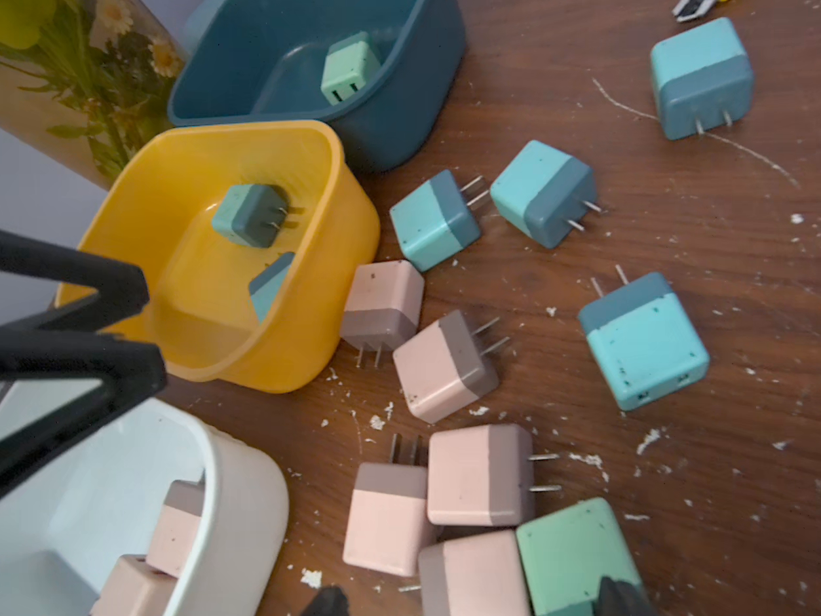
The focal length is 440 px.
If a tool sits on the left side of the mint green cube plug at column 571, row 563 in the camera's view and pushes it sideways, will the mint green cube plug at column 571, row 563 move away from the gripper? Yes
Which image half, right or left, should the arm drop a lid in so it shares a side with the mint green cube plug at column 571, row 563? Right
